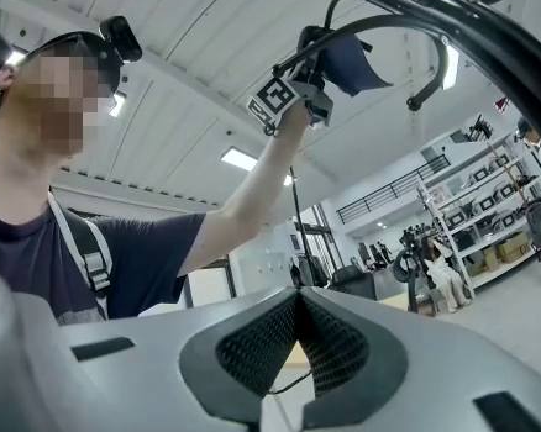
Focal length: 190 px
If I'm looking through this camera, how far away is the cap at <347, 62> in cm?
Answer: 28
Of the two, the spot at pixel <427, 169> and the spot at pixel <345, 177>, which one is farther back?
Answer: spot at pixel <427, 169>
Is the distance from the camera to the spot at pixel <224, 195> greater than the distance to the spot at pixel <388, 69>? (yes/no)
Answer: Yes
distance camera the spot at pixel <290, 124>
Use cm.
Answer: 34
